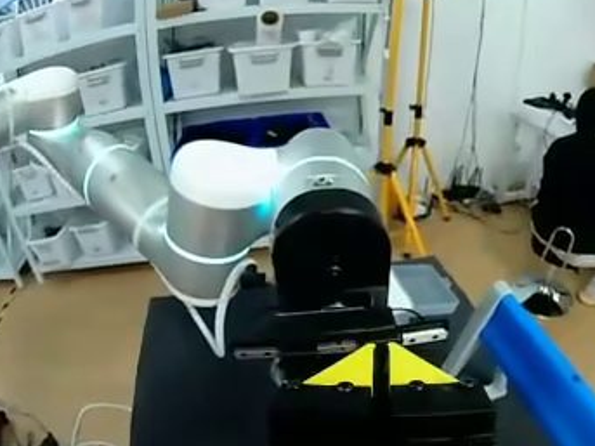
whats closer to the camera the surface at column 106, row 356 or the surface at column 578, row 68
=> The surface at column 106, row 356
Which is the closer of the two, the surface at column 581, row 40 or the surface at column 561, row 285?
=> The surface at column 561, row 285
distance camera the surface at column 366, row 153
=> 2.0 m
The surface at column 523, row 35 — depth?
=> 2.1 m
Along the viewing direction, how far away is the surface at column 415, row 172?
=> 2.1 m
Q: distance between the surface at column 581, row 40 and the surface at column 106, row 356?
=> 4.0 m
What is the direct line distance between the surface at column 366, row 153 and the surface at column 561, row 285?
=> 1.4 m
